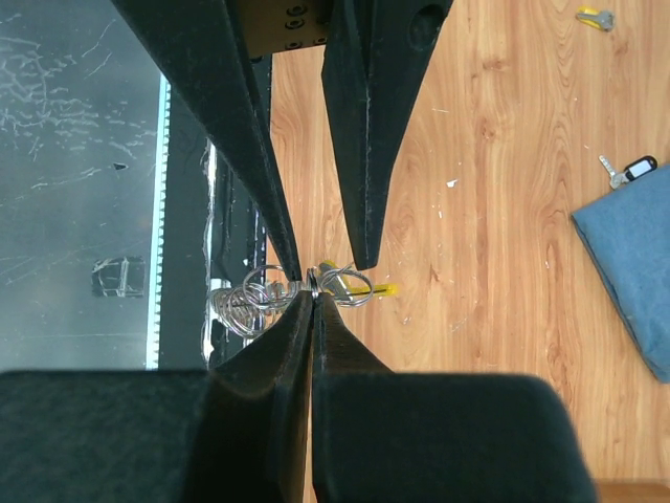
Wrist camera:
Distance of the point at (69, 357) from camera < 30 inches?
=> yes
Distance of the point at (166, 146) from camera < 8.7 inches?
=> no
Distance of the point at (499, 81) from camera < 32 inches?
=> yes
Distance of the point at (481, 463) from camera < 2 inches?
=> yes
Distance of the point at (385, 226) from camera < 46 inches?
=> yes
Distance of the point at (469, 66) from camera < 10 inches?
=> no
